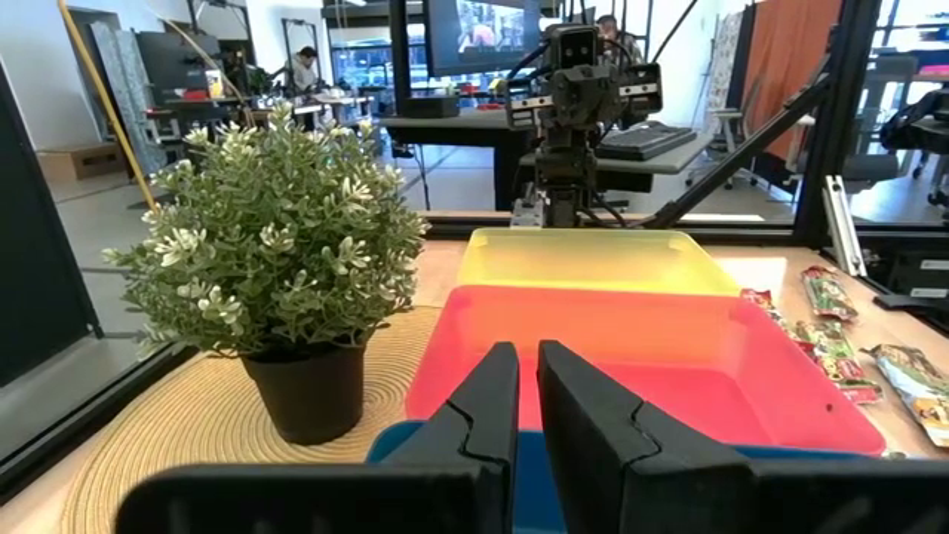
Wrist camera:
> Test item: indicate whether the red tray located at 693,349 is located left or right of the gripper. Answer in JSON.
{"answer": "right"}
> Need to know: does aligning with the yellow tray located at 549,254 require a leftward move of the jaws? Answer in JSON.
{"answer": false}
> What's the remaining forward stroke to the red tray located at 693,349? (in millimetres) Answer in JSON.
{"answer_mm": 266}
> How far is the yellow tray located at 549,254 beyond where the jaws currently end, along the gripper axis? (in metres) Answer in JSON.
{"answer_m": 0.409}
